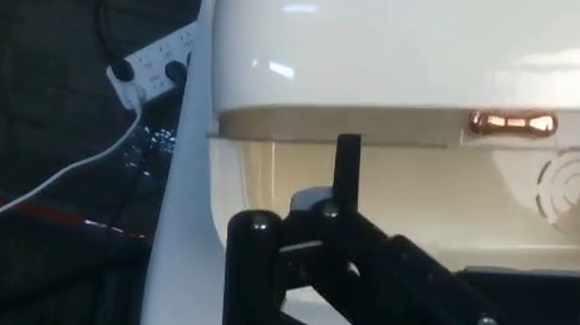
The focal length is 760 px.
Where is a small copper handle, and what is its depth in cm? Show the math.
Position in the image: (535, 126)
Opposite edges: (468, 123), (557, 125)
Span in the image = sqrt((557 - 468)**2 + (125 - 123)**2) = 89 px
Real span ~ 4.4 cm
Distance from the camera = focal length * real span / span in the image = 760 * 4.4 / 89 = 37.6 cm
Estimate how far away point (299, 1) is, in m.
0.376
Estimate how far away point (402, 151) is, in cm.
63.1
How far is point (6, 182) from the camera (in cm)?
145.2
